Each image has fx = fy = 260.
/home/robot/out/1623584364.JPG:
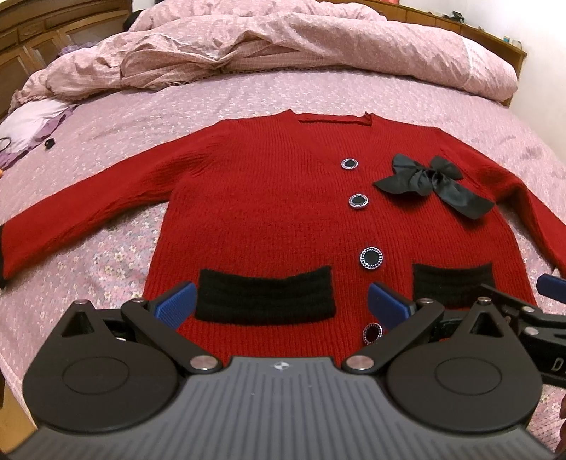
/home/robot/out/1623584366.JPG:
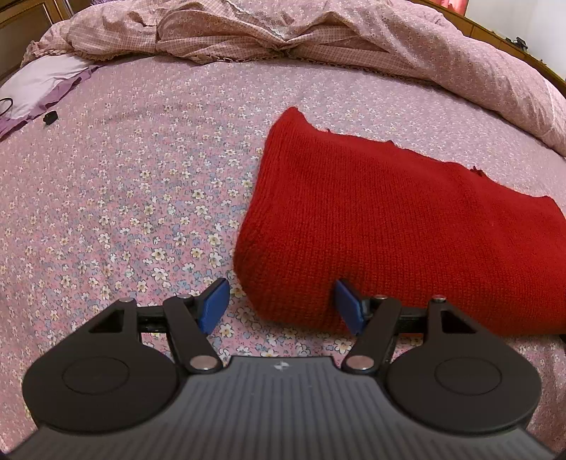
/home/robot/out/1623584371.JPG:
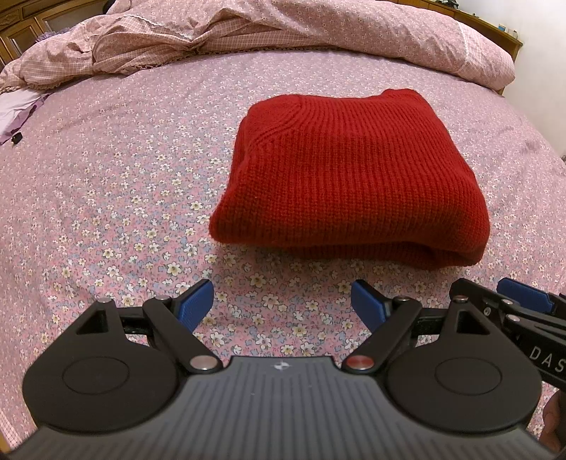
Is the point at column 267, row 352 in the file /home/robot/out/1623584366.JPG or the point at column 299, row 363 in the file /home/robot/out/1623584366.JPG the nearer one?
point at column 299, row 363 in the file /home/robot/out/1623584366.JPG
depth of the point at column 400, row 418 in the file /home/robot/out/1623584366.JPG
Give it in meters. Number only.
0.039
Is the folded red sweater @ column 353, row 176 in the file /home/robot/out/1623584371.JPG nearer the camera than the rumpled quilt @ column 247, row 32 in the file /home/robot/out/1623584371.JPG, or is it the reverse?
folded red sweater
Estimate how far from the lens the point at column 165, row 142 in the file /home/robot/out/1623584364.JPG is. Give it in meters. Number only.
0.395
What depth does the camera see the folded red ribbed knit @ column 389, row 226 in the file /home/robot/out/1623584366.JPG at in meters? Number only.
0.168
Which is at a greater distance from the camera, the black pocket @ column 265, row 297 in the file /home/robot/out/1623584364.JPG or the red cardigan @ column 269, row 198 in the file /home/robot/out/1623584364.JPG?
red cardigan
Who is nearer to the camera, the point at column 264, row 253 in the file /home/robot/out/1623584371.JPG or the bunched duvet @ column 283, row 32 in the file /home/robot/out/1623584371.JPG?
point at column 264, row 253 in the file /home/robot/out/1623584371.JPG
